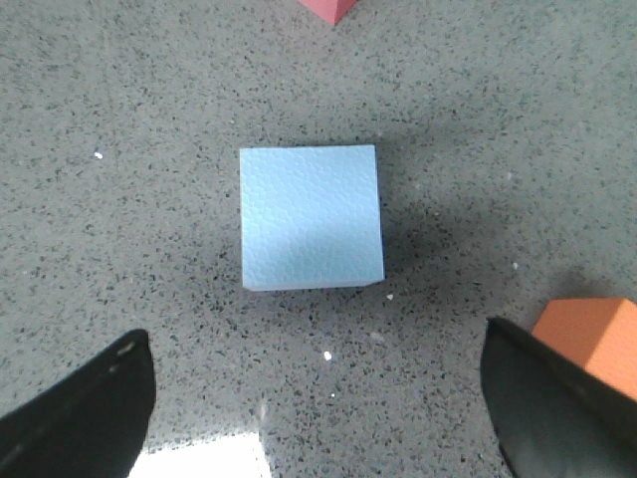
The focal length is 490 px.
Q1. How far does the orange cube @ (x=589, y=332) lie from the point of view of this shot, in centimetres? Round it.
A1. It's about 21cm away.

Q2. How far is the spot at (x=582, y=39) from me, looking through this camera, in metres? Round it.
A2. It's about 0.30m away.

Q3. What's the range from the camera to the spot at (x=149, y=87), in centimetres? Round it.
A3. 28cm, roughly.

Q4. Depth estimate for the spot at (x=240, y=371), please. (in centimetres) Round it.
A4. Looks like 25cm.

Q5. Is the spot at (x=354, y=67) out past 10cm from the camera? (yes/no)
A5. yes

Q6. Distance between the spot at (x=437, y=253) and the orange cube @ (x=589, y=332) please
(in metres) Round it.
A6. ~0.08m

